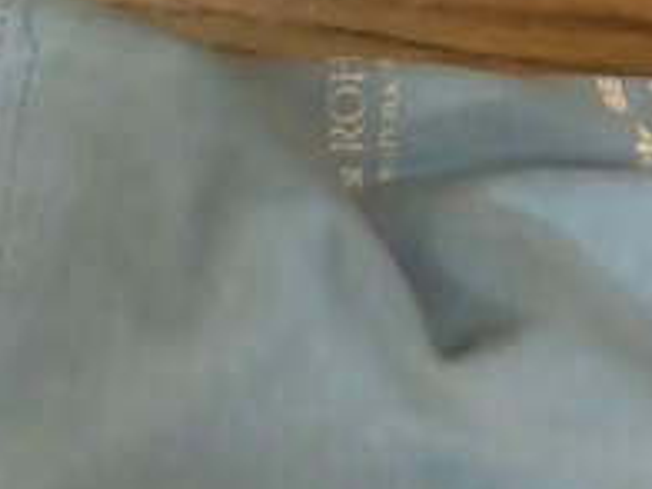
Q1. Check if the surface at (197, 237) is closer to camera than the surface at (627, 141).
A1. Yes

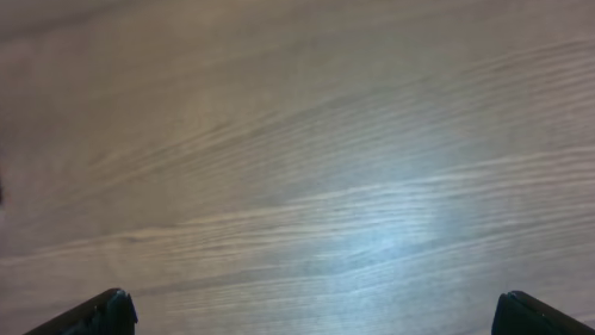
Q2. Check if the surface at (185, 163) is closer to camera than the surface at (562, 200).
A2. No

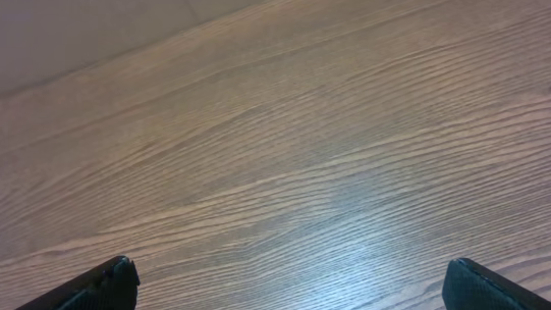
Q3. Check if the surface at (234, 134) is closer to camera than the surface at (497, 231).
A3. No

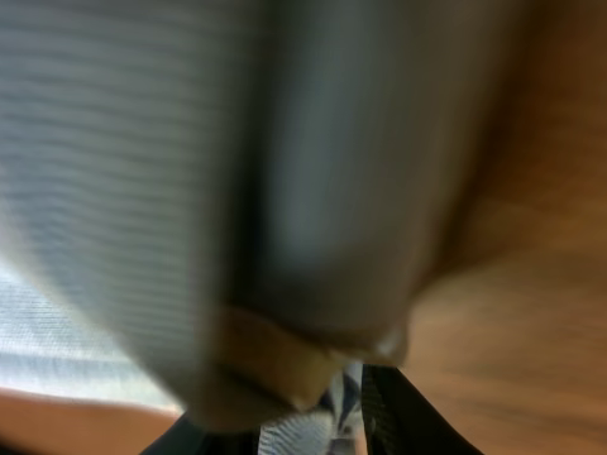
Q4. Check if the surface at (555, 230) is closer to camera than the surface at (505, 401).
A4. Yes

